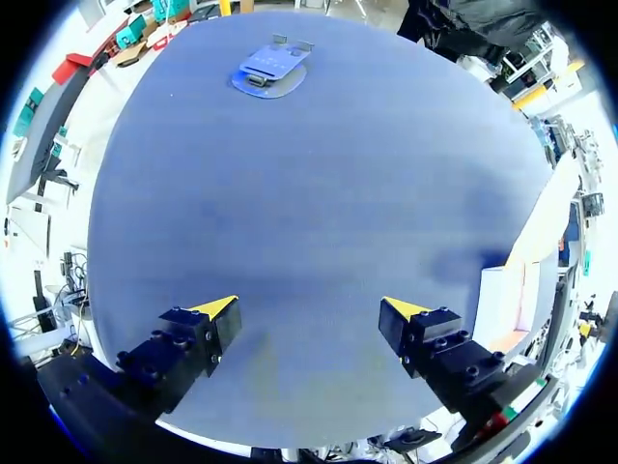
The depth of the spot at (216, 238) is 16.6 centimetres.
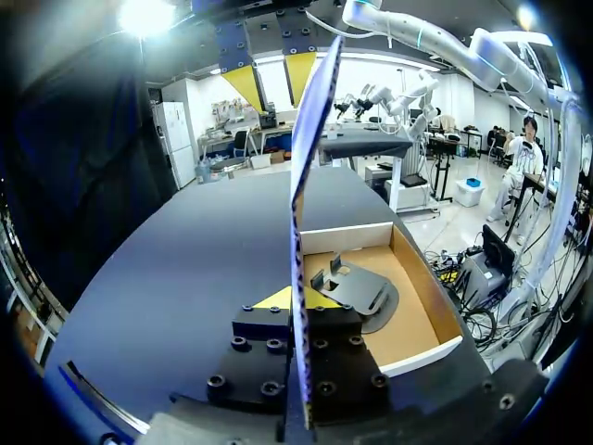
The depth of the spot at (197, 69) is 327.2 centimetres.
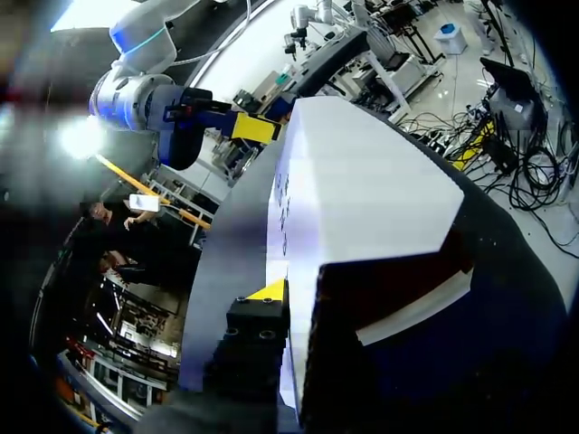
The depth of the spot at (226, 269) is 36.6 centimetres.
